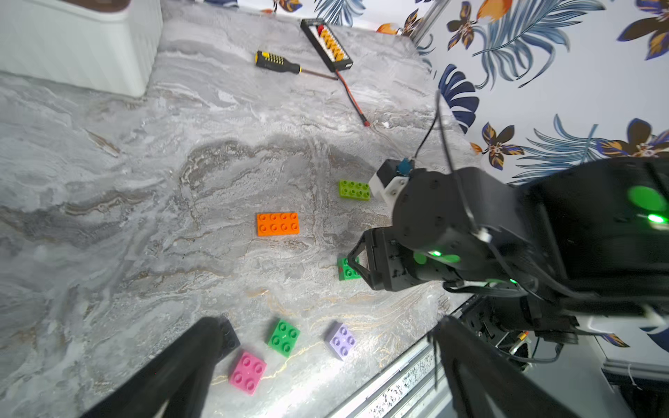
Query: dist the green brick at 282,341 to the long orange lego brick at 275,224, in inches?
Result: 5.9 inches.
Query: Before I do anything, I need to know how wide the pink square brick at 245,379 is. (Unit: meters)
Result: 0.032 meters.
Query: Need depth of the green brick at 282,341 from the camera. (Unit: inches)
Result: 11.8 inches.
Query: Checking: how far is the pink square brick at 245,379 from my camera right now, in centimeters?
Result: 27.0 centimeters.
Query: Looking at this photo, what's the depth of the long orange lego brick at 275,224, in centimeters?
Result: 36.0 centimeters.
